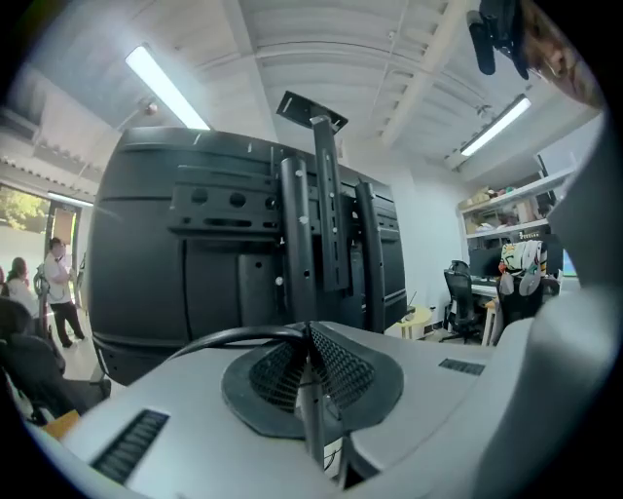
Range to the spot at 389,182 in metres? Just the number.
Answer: 1.78
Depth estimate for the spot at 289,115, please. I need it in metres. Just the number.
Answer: 0.44
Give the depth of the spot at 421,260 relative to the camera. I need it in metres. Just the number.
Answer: 1.67
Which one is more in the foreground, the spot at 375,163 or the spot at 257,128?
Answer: spot at 257,128
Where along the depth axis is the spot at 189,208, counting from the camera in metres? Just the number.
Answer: 0.20
